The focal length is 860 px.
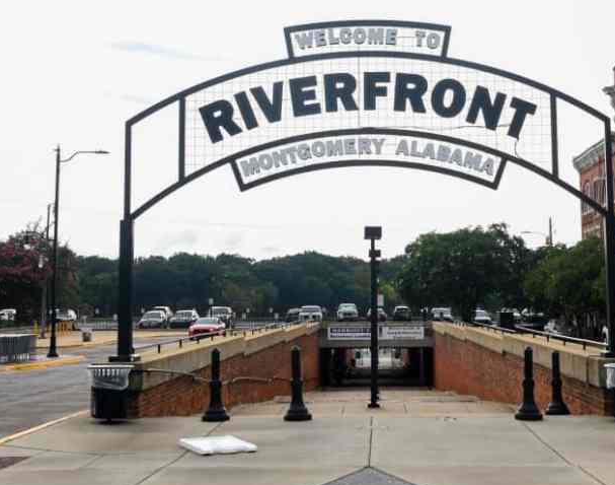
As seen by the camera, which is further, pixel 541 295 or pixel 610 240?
pixel 541 295

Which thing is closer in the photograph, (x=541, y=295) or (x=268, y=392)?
(x=268, y=392)

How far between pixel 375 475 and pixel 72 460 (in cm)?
378

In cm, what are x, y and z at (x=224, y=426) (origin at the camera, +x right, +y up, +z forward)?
(-123, -274, 1272)

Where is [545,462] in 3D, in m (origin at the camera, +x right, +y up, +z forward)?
(2.69, -2.48, 9.42)

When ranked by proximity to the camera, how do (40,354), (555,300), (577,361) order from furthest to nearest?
(555,300), (40,354), (577,361)

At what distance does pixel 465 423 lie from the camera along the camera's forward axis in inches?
494

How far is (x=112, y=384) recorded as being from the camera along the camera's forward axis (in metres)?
13.5

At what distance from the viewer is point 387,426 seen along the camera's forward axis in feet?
40.4

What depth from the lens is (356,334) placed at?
156 ft

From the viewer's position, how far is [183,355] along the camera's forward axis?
16774 millimetres

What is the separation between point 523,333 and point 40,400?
554 inches

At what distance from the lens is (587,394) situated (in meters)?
14.3

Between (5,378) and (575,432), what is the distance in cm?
2192

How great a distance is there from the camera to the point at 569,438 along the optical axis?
35.9 ft

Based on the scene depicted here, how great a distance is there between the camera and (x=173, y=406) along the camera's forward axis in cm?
1624

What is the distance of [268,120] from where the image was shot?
1528 cm

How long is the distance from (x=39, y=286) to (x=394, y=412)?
56775mm

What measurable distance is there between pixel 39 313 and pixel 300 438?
228 feet

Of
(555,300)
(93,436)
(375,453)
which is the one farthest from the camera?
(555,300)

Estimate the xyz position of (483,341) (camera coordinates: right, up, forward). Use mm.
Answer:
(5566, -3114, 26604)

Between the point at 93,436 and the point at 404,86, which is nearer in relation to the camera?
the point at 93,436

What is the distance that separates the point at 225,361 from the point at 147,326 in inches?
1974
